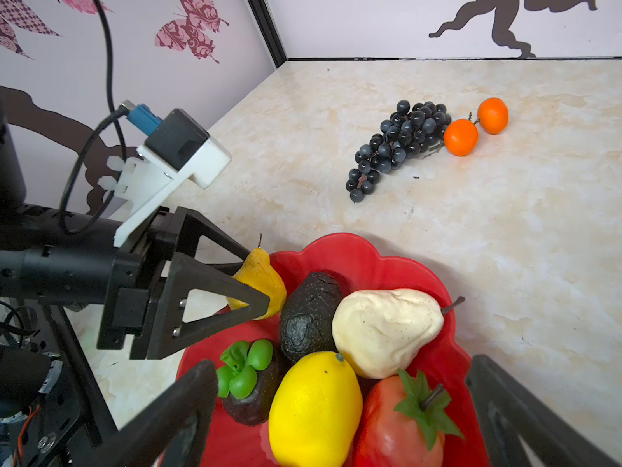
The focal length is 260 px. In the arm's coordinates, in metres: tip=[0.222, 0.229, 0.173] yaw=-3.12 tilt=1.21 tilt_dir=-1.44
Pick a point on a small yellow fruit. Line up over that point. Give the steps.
Small yellow fruit: pixel (317, 402)
Where the gripper would land: (388, 417)
Error right in the image ≈ -0.045 m
Error up in the image ≈ 0.008 m
Image right, in the arm's axes = (cos(yaw), sin(yaw)) = (cos(-3.12), sin(-3.12)) = (-1.000, -0.022)
Image up, in the arm's axes = (-sin(yaw), cos(yaw)) = (0.022, -1.000)
Move = error right × image right + error up × image up = -0.045 × (-1.000, -0.022) + 0.008 × (0.022, -1.000) = (0.045, -0.007) m
Goal = tip + move = (0.222, 0.229) + (0.045, -0.007) = (0.267, 0.222) m
Length of the move = √(0.045² + (-0.007)²) = 0.046 m
Lined up to begin with (within 0.02 m)? 0.046 ≥ 0.02, so no
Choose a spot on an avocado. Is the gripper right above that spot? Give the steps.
Avocado: pixel (310, 308)
Where the gripper would land: (388, 417)
Error right in the image ≈ -0.061 m
Error up in the image ≈ 0.076 m
Image right, in the arm's axes = (cos(yaw), sin(yaw)) = (cos(-3.12), sin(-3.12)) = (-1.000, -0.022)
Image up, in the arm's axes = (-sin(yaw), cos(yaw)) = (0.022, -1.000)
Move = error right × image right + error up × image up = -0.061 × (-1.000, -0.022) + 0.076 × (0.022, -1.000) = (0.063, -0.075) m
Goal = tip + move = (0.222, 0.229) + (0.063, -0.075) = (0.285, 0.154) m
Length of the move = √(0.063² + (-0.075)²) = 0.098 m
Lined up (within 0.02 m)? 0.098 ≥ 0.02, so no
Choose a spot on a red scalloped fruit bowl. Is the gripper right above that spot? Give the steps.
Red scalloped fruit bowl: pixel (343, 255)
Where the gripper would land: (388, 417)
Error right in the image ≈ -0.035 m
Error up in the image ≈ 0.135 m
Image right, in the arm's axes = (cos(yaw), sin(yaw)) = (cos(-3.12), sin(-3.12)) = (-1.000, -0.022)
Image up, in the arm's axes = (-sin(yaw), cos(yaw)) = (0.022, -1.000)
Move = error right × image right + error up × image up = -0.035 × (-1.000, -0.022) + 0.135 × (0.022, -1.000) = (0.038, -0.134) m
Goal = tip + move = (0.222, 0.229) + (0.038, -0.134) = (0.260, 0.095) m
Length of the move = √(0.038² + (-0.134)²) = 0.139 m
Lined up (within 0.02 m)? 0.139 ≥ 0.02, so no
